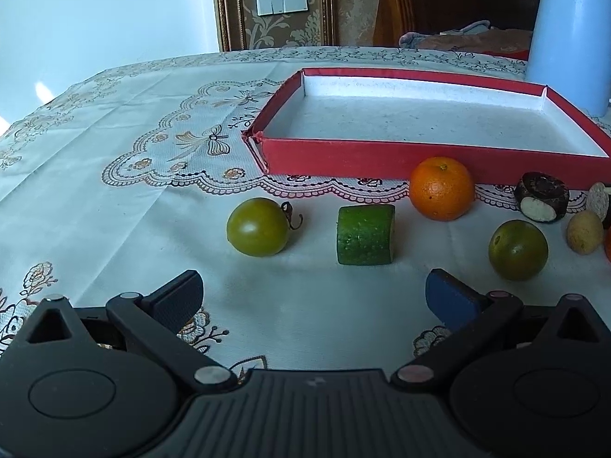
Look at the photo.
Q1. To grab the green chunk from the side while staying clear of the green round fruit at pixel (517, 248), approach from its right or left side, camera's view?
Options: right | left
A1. left

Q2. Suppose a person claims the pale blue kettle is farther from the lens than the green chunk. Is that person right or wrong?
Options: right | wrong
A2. right

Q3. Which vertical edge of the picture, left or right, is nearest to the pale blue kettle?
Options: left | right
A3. right

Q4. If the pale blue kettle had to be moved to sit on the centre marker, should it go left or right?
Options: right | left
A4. left

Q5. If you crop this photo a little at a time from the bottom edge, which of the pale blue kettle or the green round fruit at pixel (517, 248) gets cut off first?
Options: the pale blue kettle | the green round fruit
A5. the green round fruit

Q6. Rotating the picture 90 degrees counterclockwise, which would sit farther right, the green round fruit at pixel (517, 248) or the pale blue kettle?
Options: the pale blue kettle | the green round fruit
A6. the green round fruit

